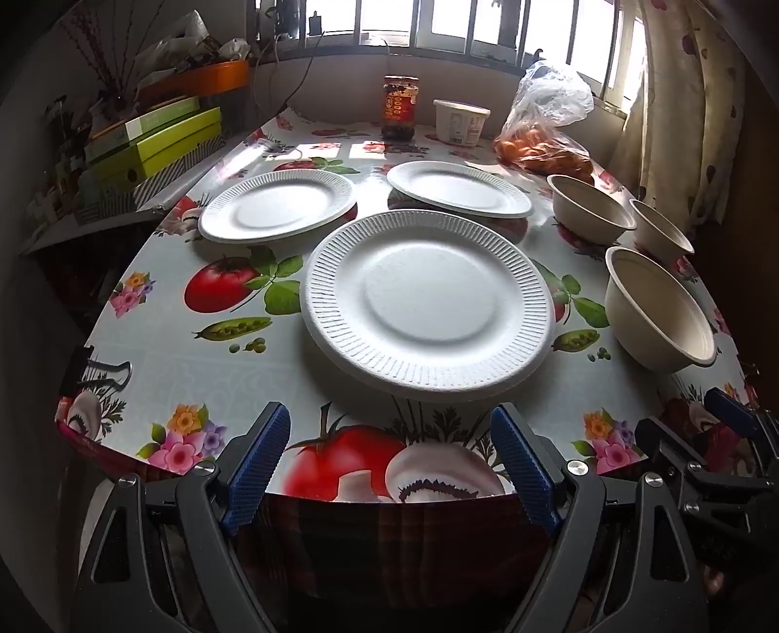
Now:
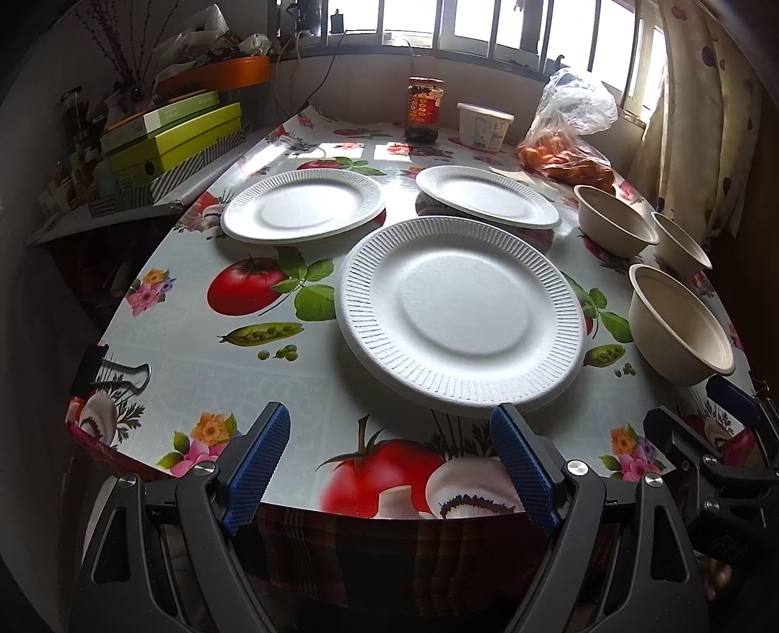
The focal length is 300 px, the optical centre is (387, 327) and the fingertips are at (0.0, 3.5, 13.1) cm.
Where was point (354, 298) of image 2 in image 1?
[318, 290]
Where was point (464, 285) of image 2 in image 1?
[429, 275]
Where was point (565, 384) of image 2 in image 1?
[530, 368]
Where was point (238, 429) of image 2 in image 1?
[209, 418]
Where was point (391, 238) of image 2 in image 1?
[357, 233]
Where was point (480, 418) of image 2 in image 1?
[441, 403]
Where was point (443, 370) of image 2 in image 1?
[404, 357]
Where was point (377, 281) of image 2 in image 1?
[342, 274]
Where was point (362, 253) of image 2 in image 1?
[328, 248]
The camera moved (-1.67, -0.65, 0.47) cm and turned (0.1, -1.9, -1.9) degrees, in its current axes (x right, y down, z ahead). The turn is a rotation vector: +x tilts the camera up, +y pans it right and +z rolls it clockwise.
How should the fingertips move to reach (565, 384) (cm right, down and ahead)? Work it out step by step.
Match in image 1: (530, 368)
Lens distortion: too large to triangulate
Estimated depth ≈ 15.1 cm
Right of the camera ≈ 10.4 cm
Down from the camera ≈ 3.3 cm
Offset = (right, down, depth) - fingertips = (10.4, 3.3, 15.1) - (0.0, 3.5, 13.1) = (10.4, -0.2, 2.0) cm
If I closed now, would that point be between the fingertips? no
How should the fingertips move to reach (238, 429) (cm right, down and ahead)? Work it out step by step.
Match in image 1: (209, 418)
Lens distortion: too large to triangulate
Estimated depth ≈ 14.1 cm
Right of the camera ≈ -8.0 cm
Down from the camera ≈ 5.5 cm
Offset = (right, down, depth) - fingertips = (-8.0, 5.5, 14.1) - (0.0, 3.5, 13.1) = (-8.0, 2.0, 1.0) cm
If I closed now, would that point be between the fingertips? no
